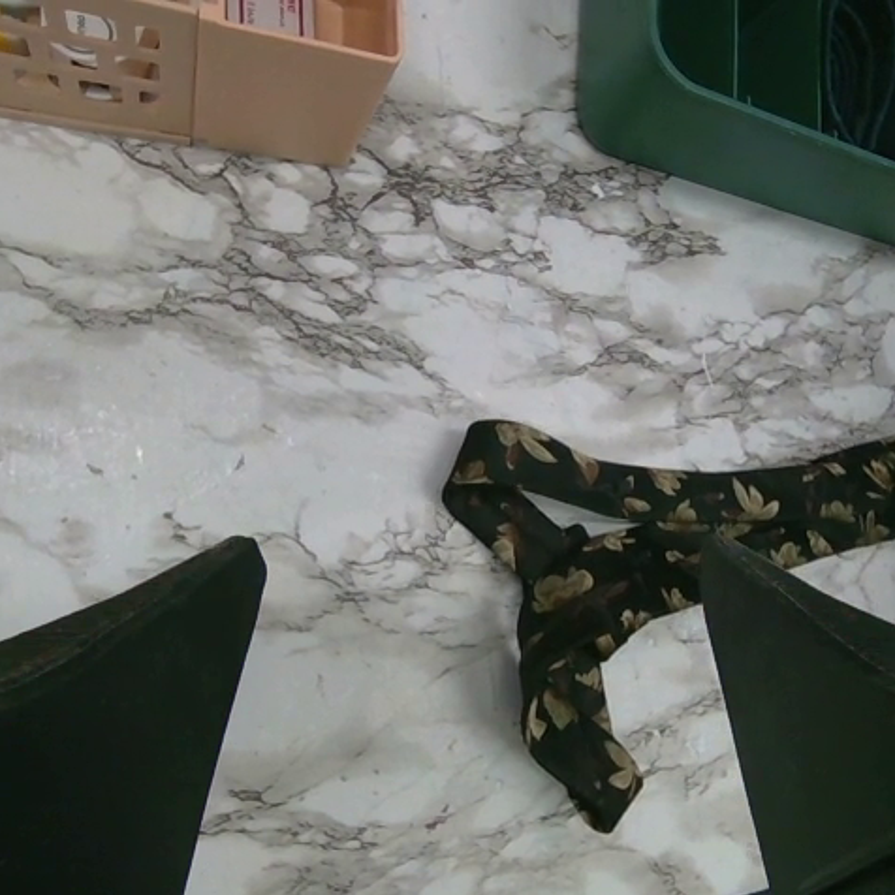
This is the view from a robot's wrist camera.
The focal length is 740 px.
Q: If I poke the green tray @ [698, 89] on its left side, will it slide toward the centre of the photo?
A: No
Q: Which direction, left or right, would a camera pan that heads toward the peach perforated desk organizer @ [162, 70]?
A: Left
